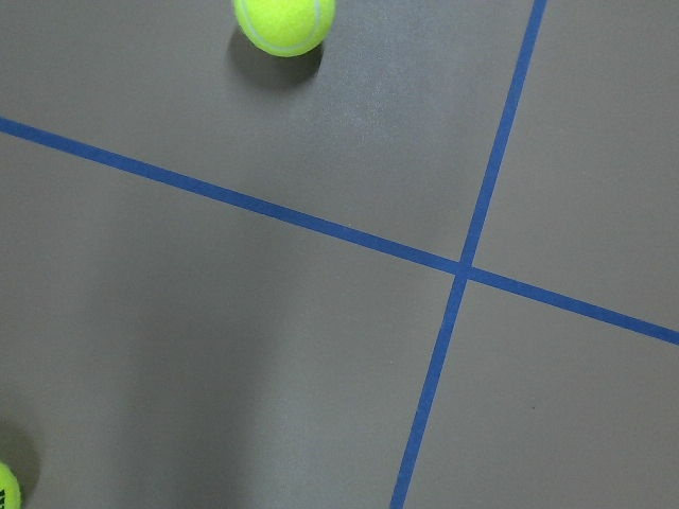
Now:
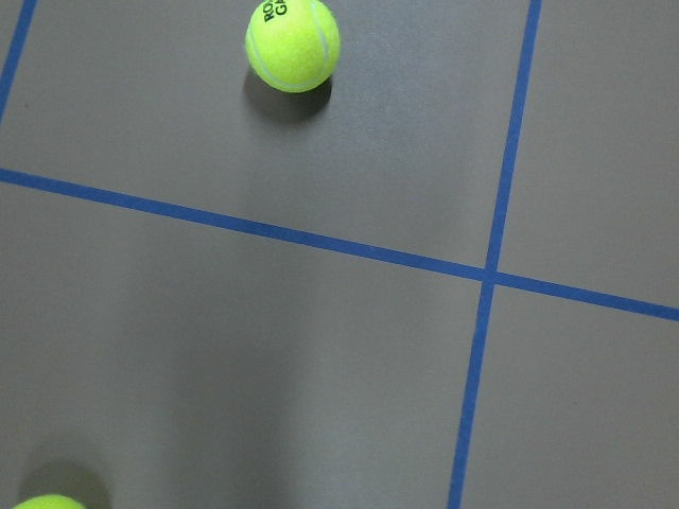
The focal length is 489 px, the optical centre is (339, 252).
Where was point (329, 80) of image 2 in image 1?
[319, 47]
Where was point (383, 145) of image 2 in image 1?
[369, 123]
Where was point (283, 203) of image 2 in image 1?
[259, 172]
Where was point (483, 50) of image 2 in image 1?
[484, 35]
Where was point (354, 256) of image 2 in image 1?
[327, 235]
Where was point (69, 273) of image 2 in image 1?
out of view
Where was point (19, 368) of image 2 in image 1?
out of view
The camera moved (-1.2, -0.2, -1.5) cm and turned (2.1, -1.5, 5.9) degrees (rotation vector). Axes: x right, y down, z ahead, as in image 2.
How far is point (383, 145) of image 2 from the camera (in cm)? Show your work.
Same point in image 1: (369, 123)
Lens distortion: small
With the camera's turn undone = (369, 123) rotated by (-2.1, 1.5, -5.9) degrees = (369, 139)
Shift in x = 369 - 383 = -14 px
Pixels from centre = 369 - 339 = 30 px
Depth = (focal length * move right - pixels from centre * move ahead) / shift = (489 * (-1.2) - 30 * (-1.5)) / (-14) = (-586.8 - (-45)) / (-14) = -541.8 / (-14) = 38.7 cm
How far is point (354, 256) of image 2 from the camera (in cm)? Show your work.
Same point in image 1: (327, 235)
Lens distortion: small
With the camera's turn undone = (327, 235) rotated by (-2.1, 1.5, -5.9) degrees = (339, 254)
Shift in x = 339 - 354 = -15 px
Pixels from centre = 339 - 339 = 0 px
Depth = (focal length * move right - pixels from centre * move ahead) / shift = (489 * (-1.2) - 0 * (-1.5)) / (-15) = (-586.8 - 0) / (-15) = -586.8 / (-15) = 39.1 cm
